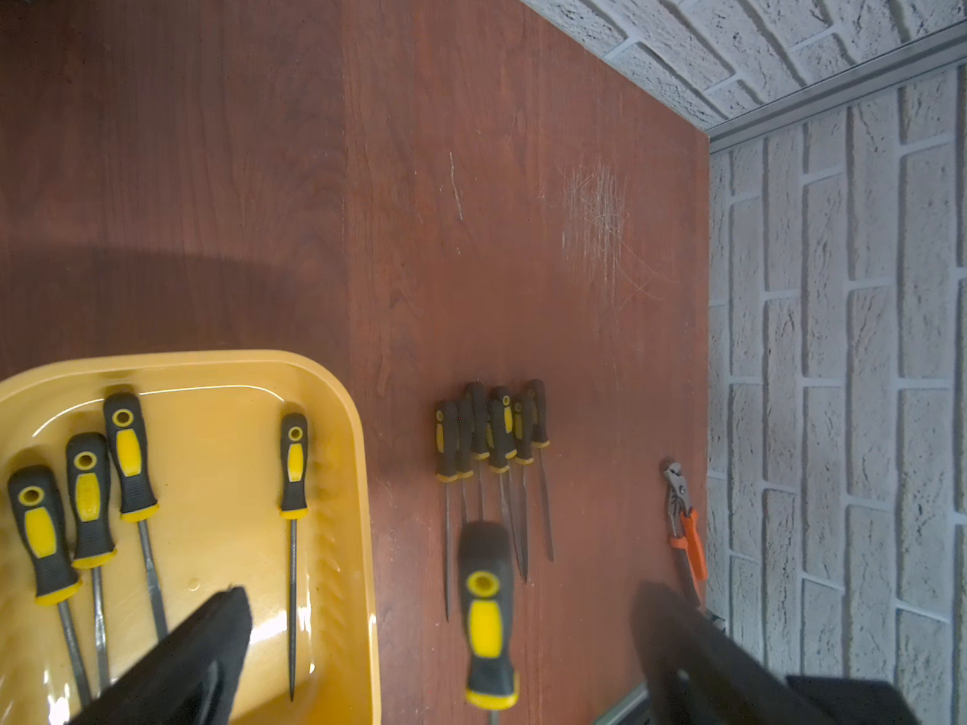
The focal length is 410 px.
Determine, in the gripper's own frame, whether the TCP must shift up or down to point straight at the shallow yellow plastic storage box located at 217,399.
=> down
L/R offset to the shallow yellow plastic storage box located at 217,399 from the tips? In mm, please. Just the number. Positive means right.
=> -136
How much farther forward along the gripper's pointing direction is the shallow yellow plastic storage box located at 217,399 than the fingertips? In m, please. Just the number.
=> 0.149
